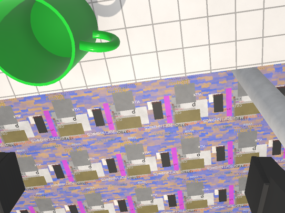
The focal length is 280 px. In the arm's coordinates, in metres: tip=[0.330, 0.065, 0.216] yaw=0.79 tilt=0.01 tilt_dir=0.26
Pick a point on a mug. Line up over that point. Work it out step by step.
Mug: at (41, 37)
Spot straight below the gripper: (155, 27)
Offset right in the picture ~ -0.151 m
Offset up in the picture ~ -0.016 m
Picture right, in the arm's axes = (cos(yaw), sin(yaw)) = (cos(0.79), sin(0.79)) = (0.704, 0.710)
Picture up, in the arm's axes = (-sin(yaw), cos(yaw)) = (-0.710, 0.704)
Move = offset right * picture right + offset up * picture up = -0.151 * (0.704, 0.710) + (-0.016) * (-0.710, 0.704) = (-0.095, -0.118) m
Goal = tip + move = (0.330, 0.065) + (-0.095, -0.118) = (0.235, -0.053) m
Distance to move = sqrt((-0.095)**2 + (-0.118)**2) = 0.151 m
Lined up before the move (within 0.02 m)? 0.151 >= 0.02, so no
